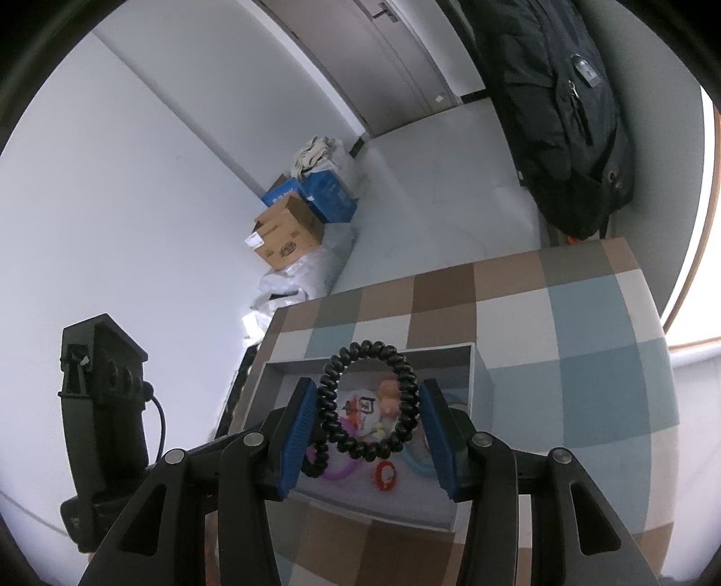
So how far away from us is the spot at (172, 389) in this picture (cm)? Approximately 81.6 cm.
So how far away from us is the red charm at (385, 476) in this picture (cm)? Approximately 17.5 cm.
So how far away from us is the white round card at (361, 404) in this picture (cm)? Approximately 22.4 cm.
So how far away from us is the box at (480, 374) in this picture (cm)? Approximately 14.1 cm.
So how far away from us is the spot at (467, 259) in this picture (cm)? Approximately 83.1 cm.
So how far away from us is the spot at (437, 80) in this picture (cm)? Approximately 155.7 cm.
